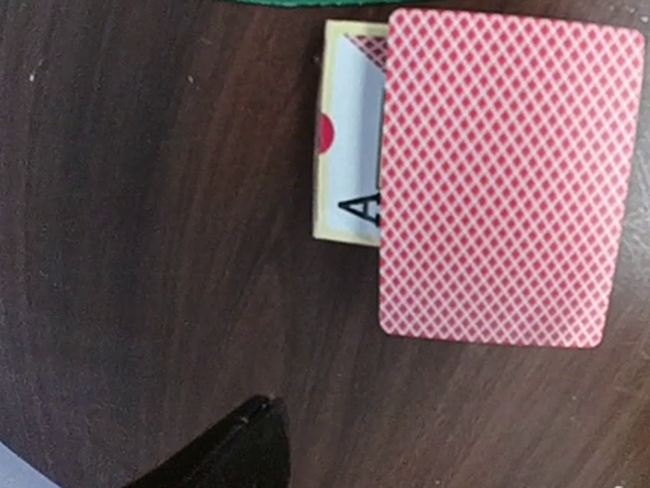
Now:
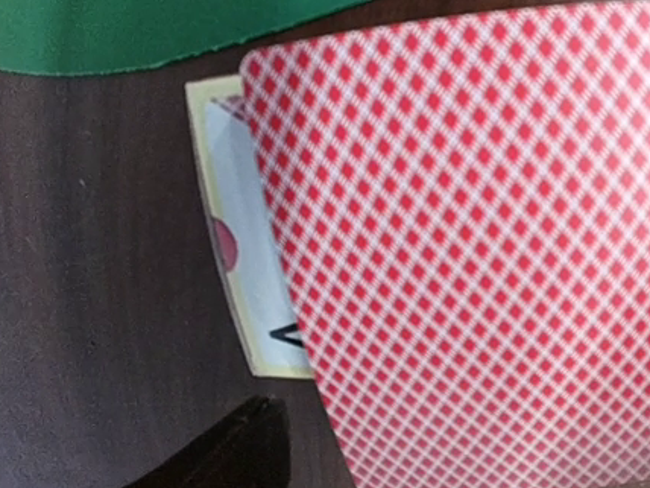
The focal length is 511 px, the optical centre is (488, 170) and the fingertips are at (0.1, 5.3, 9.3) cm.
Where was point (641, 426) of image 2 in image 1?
[582, 315]
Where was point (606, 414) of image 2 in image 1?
[562, 299]
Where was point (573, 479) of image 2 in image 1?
[533, 335]
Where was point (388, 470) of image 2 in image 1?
[409, 309]
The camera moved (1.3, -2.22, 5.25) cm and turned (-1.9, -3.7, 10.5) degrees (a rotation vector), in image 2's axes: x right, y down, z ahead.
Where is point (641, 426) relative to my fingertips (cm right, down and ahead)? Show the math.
Same point in image 1: (582, 315)
Lens distortion: too large to triangulate
Estimated depth ≈ 8.2 cm
Right of the camera ≈ 2.8 cm
Down from the camera ≈ 4.6 cm
From the fingertips = (right, down, depth) − fingertips = (2.8, 4.6, 8.2) − (0.1, 5.3, 9.3) = (2.7, -0.7, -1.1) cm
Is that point where the fingertips would close? maybe
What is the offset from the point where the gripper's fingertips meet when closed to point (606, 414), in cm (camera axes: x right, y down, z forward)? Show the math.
Same point in image 1: (562, 299)
Lens distortion: too large to triangulate
Estimated depth ≈ 8.1 cm
Right of the camera ≈ 2.1 cm
Down from the camera ≈ 4.3 cm
From the fingertips = (right, down, depth) − fingertips = (2.1, 4.3, 8.1) − (0.1, 5.3, 9.3) = (2.0, -1.0, -1.2) cm
Is that point where the fingertips would close? maybe
